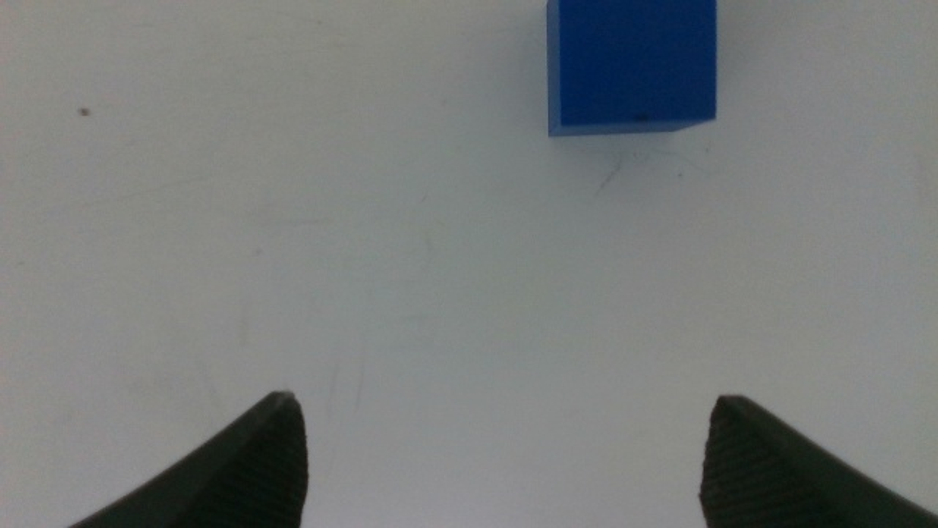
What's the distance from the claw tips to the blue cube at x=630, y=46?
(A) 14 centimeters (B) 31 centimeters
(A) 14 centimeters
